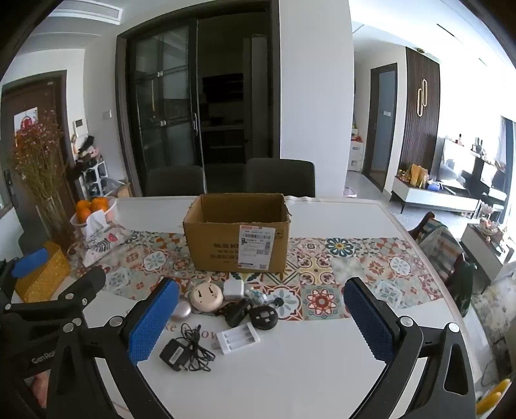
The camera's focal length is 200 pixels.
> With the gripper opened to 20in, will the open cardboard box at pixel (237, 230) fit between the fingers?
Yes
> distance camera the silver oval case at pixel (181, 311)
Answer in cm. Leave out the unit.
36.3
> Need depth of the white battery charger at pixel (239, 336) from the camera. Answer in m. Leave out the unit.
0.341
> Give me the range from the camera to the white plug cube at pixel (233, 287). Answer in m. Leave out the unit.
0.422
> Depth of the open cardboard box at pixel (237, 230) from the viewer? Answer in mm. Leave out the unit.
416
